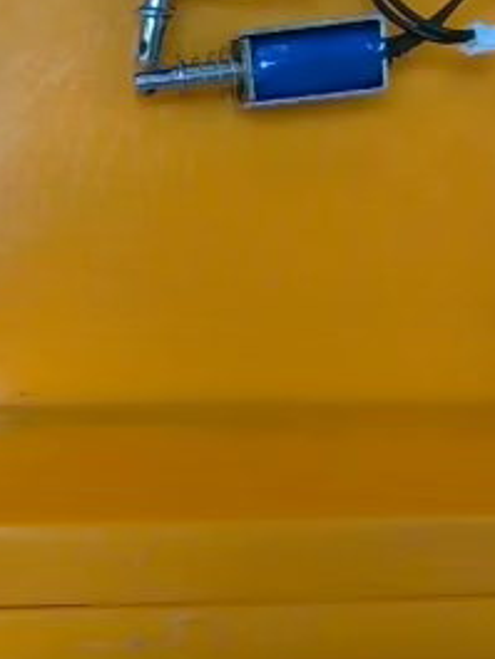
Input: Point column 210, row 603 — depth? [centimeters]
Output: 16.4
Input: Distance, point column 210, row 603 to point column 48, row 371? [centimeters]
Output: 7.5
Input: Is point column 309, row 197 more distant from the camera than 30 centimetres?
Output: No.
Input: How far does the camera sit from point column 48, row 371? [centimeters]
Output: 21.7
Input: What is the direct line distance between point column 207, row 230 and point column 309, row 197? [centimeters]
Output: 2.4
Input: Compute the depth of point column 207, row 230 in camera coordinates. [centimeters]
Output: 22.0
